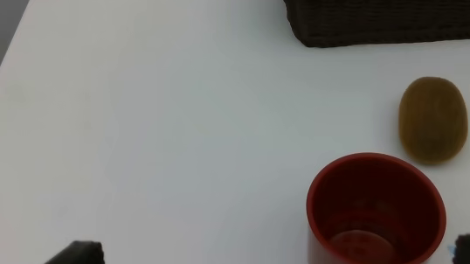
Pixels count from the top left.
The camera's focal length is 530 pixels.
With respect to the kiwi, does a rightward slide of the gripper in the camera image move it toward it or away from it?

toward it

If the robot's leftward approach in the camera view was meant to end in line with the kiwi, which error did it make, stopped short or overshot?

overshot

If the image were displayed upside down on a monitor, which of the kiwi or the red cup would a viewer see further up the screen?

the red cup

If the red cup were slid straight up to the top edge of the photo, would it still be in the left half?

no

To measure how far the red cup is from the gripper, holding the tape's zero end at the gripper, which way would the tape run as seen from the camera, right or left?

right

